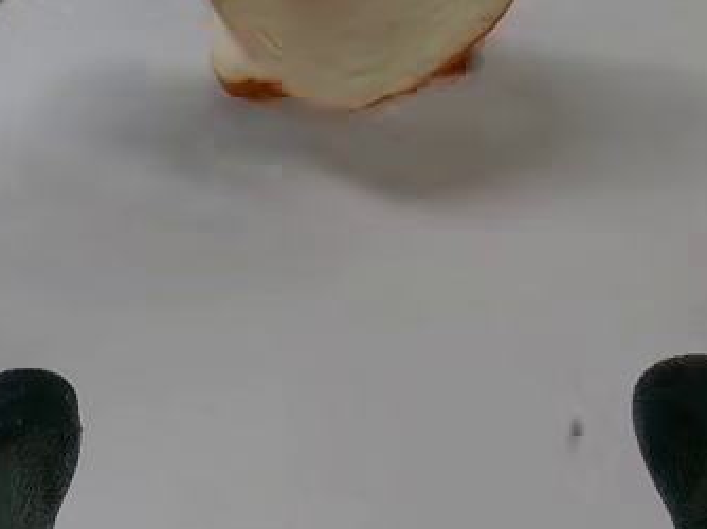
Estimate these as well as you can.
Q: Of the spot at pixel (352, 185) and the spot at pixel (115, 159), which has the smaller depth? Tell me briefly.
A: Looks like the spot at pixel (352, 185).
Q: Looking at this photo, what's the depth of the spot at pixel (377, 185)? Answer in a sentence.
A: It's roughly 13.2 inches from the lens.
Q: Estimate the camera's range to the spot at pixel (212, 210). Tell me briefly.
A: 14.0 inches, roughly.
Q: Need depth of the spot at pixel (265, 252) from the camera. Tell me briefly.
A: Roughly 12.9 inches from the viewpoint.
